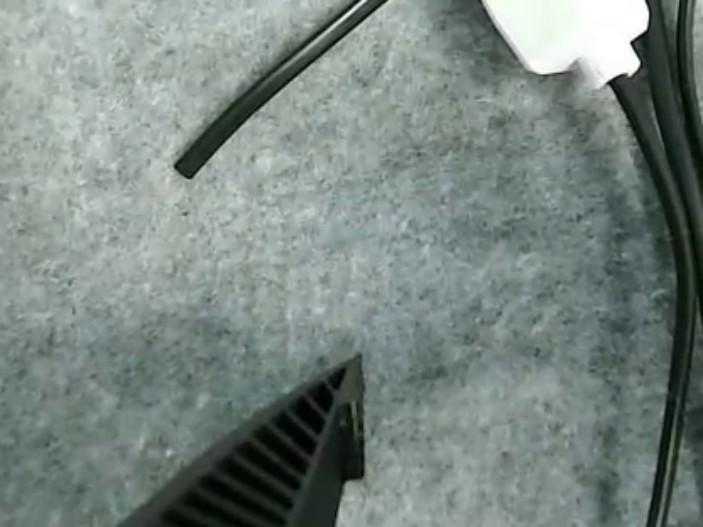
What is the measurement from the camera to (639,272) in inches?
6.31

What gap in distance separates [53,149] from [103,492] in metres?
0.08

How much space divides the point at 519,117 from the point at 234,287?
7.5 cm

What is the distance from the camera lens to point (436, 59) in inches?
6.92

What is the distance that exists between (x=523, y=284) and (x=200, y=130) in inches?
3.26

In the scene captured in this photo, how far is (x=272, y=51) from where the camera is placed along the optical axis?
0.598ft

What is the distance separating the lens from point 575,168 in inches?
6.55

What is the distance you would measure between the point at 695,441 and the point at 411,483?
0.06 meters

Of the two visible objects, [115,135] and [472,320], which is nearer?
[472,320]

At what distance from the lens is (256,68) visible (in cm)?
18.2

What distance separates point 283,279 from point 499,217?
5.0 centimetres

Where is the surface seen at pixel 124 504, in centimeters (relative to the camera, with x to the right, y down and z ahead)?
(-5.0, 5.3, 17.2)

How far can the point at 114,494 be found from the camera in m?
0.17

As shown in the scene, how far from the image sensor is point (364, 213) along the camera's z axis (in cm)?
17.3

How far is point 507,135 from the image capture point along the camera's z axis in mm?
170

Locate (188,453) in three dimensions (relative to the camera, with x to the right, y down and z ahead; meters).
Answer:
(-0.036, 0.042, 0.171)

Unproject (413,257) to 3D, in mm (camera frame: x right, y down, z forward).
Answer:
(14, -1, 169)

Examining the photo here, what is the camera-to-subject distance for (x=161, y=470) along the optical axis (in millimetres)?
171

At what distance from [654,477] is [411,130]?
92mm

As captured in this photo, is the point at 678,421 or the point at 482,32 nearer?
the point at 678,421

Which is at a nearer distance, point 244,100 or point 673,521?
point 673,521
